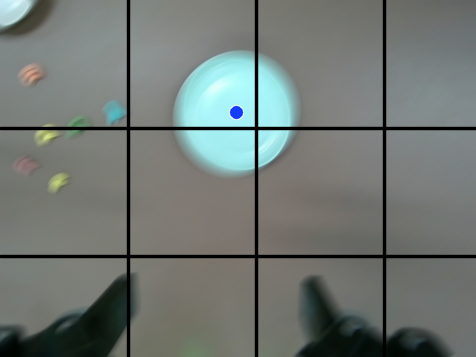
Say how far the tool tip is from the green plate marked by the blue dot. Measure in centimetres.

38.5

